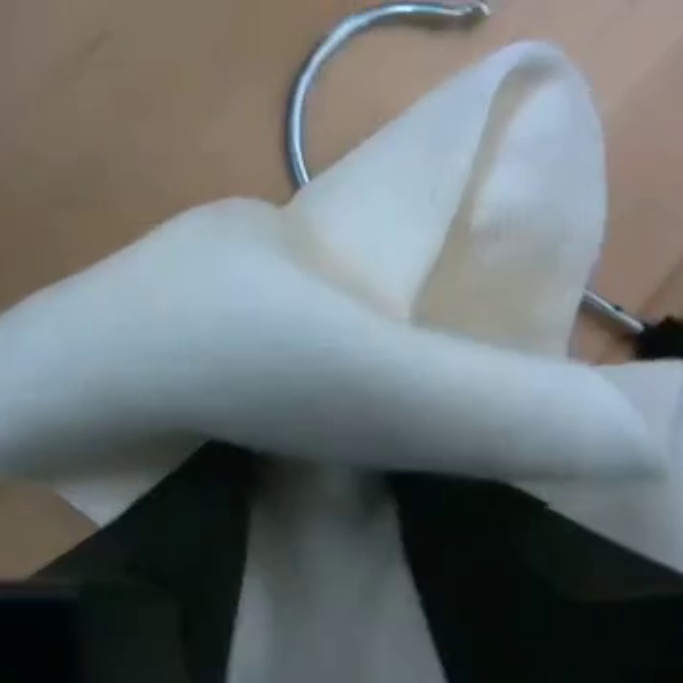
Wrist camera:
Find the distance between the white sock @ (315, 522) and the camera. A rough figure will do. Tell me briefly. Close to 4 in.
